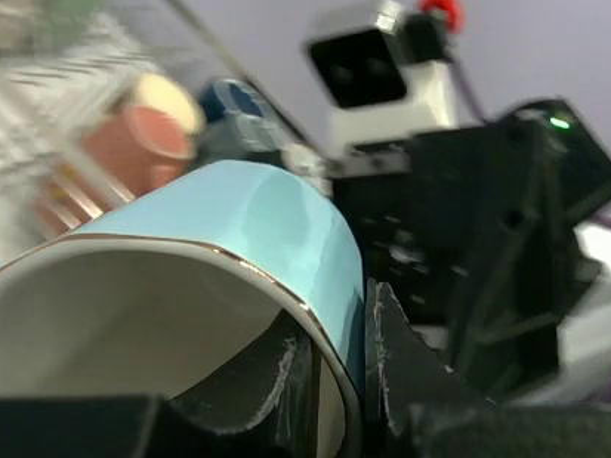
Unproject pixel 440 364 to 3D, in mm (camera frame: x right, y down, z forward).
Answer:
(22, 22, 91)

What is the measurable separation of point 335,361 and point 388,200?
164 millimetres

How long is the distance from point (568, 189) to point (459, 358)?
0.477 ft

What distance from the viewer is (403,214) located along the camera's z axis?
0.257 metres

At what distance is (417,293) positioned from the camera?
0.843ft

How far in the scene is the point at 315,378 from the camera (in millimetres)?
119

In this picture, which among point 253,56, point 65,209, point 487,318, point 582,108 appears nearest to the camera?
point 487,318

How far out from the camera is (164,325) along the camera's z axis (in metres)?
0.165

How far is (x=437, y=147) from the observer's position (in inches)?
9.24

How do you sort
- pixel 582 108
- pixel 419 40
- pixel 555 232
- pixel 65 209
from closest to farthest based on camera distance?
1. pixel 555 232
2. pixel 419 40
3. pixel 65 209
4. pixel 582 108

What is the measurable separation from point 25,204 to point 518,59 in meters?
0.543

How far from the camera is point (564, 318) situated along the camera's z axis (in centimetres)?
21.3

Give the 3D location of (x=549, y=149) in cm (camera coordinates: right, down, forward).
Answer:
(9.1, -3.0, 20.7)

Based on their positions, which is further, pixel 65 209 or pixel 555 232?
pixel 65 209

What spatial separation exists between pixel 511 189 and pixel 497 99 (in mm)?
538

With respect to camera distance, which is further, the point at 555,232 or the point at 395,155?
the point at 395,155

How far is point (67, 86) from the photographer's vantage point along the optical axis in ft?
1.985

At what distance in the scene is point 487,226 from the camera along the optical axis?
19.8 centimetres

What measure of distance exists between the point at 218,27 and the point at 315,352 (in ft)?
2.388

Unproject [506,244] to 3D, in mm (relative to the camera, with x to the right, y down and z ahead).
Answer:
(69, 5, 190)

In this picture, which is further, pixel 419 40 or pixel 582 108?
pixel 582 108

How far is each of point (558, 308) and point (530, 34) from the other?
0.544m

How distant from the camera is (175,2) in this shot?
701 mm
